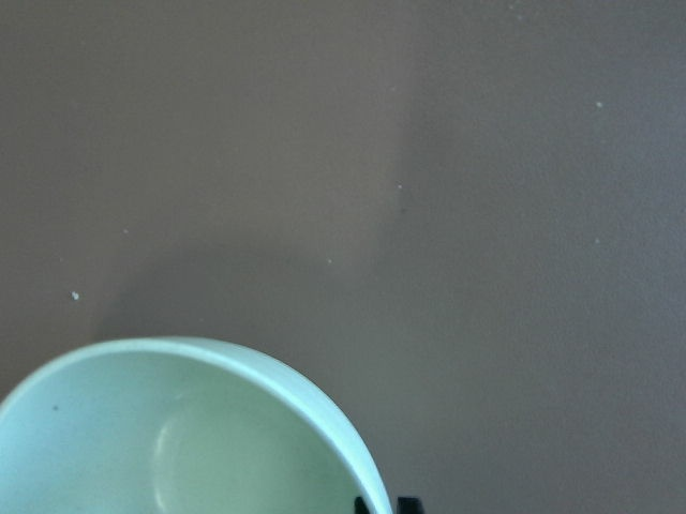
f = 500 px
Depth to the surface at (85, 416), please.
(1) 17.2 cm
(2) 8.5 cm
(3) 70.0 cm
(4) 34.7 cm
(1)
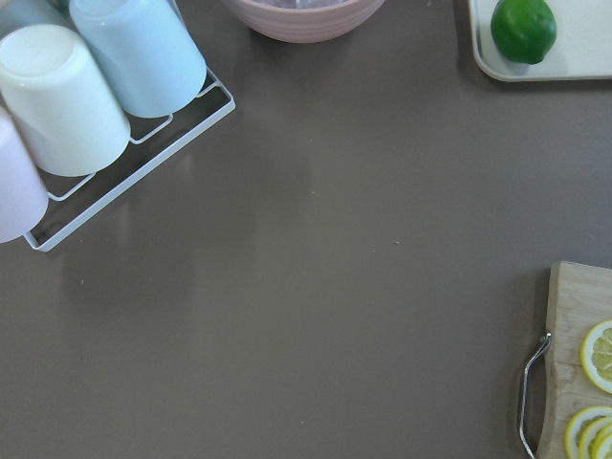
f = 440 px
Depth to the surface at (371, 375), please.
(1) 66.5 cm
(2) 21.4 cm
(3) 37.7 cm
(3)
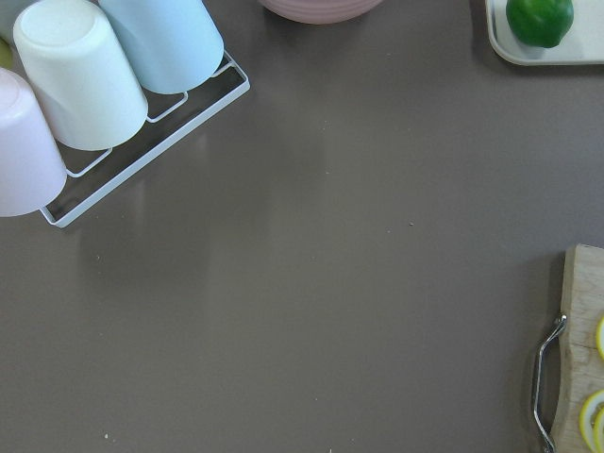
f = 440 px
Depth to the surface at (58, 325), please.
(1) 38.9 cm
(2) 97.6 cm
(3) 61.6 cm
(1)
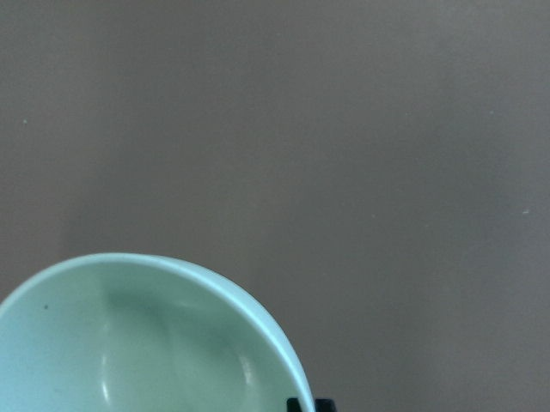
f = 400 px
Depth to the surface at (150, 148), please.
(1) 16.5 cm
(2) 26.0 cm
(2)
